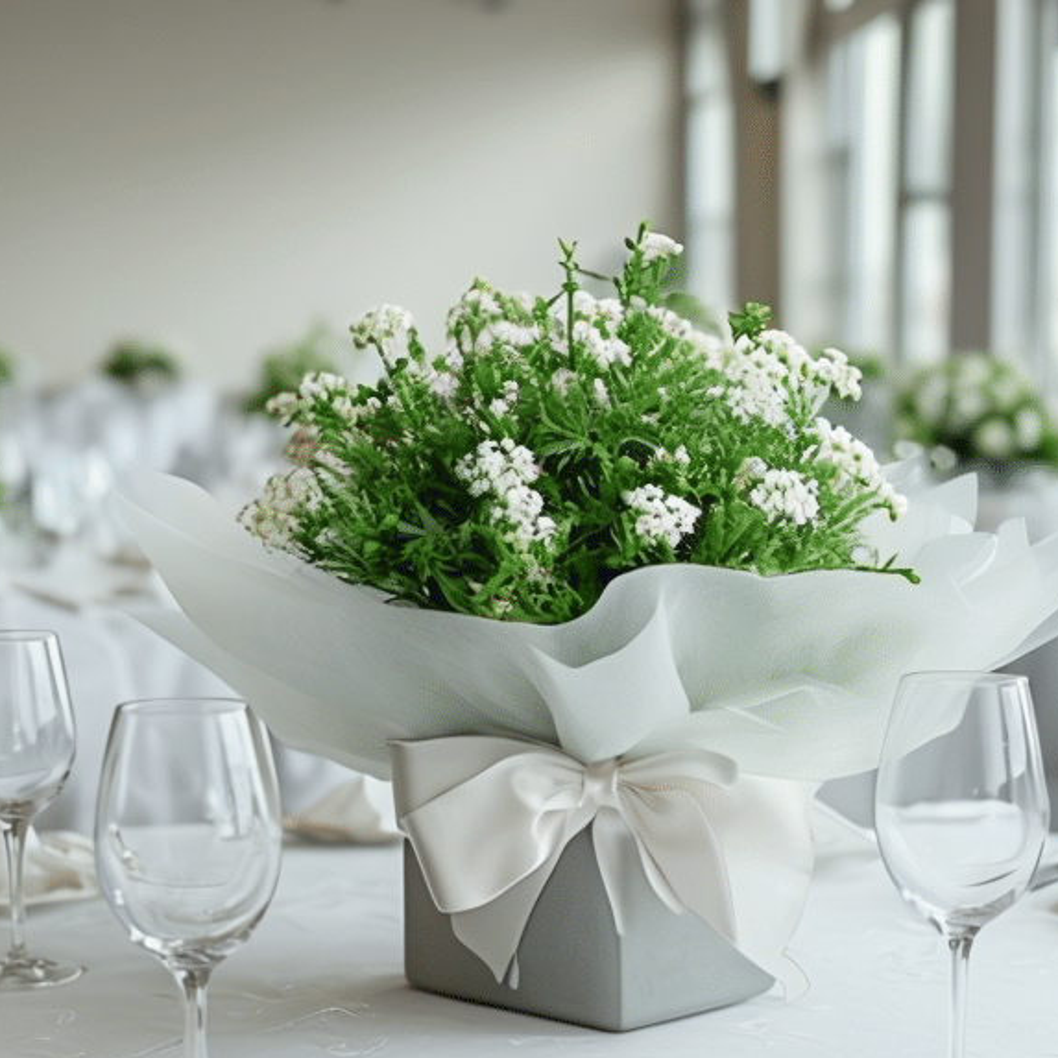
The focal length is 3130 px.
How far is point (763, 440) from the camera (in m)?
1.645
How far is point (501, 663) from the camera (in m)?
1.615
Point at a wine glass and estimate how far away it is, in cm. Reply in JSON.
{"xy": [955, 829], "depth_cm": 144.2}
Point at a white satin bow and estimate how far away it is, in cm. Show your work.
Location: (625, 818)
Edges: (396, 813), (815, 863)
Apparent size = √((815 - 396)² + (863 - 813)²) = 422 px
True size ≈ 22.0 cm
Depth = focal length × true size / apparent size = 3130 × 22.0 / 422 = 163.2 cm
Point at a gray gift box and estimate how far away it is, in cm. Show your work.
Location: (582, 951)
Edges: (403, 933), (772, 977)
Apparent size = √((772 - 403)² + (977 - 933)²) = 372 px
True size ≈ 20.0 cm
Depth = focal length × true size / apparent size = 3130 × 20.0 / 372 = 168.3 cm
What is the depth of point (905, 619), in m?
1.625
